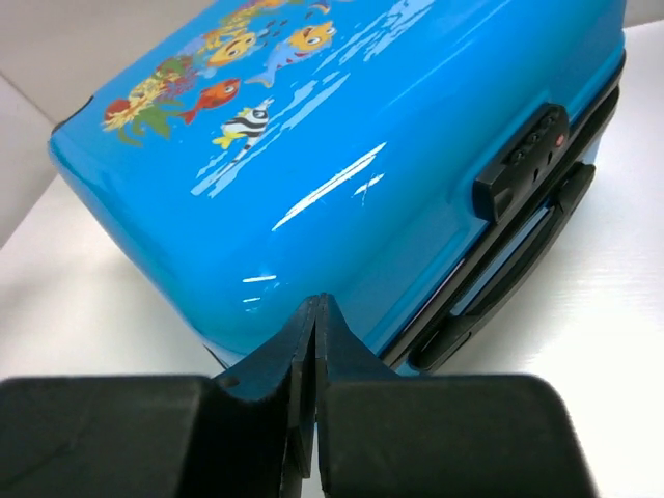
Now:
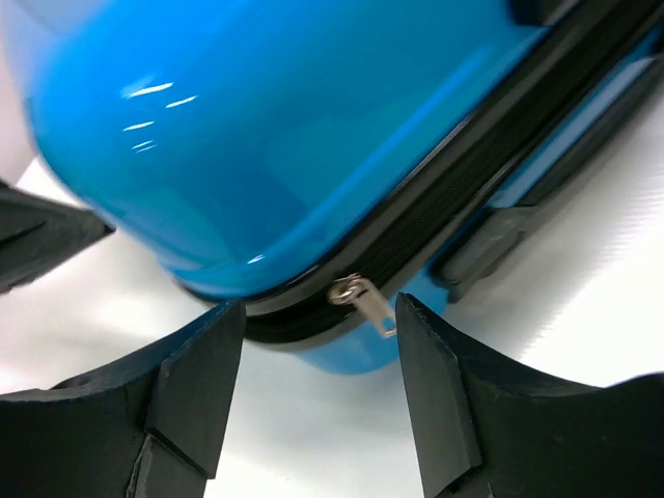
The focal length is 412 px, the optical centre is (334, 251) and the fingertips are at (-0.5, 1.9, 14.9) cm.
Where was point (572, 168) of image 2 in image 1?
[501, 290]
